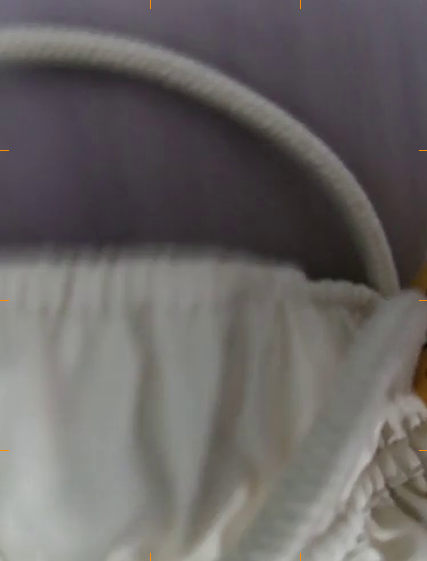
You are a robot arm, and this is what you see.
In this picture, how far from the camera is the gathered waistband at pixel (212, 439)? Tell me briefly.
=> It's 7.6 cm away.
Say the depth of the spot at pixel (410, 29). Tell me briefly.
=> The spot at pixel (410, 29) sits about 7.6 cm away.
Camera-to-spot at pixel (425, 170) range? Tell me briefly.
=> It's roughly 8.7 cm from the lens.
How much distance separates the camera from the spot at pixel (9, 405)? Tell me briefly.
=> 6.6 cm.
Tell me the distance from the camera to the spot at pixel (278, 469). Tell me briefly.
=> 7.8 cm.
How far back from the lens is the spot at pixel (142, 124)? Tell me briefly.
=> About 6.6 cm from the camera.
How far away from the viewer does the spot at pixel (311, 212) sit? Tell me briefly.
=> It's 8.1 cm away.
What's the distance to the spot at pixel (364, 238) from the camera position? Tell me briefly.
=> 8.4 cm from the camera.
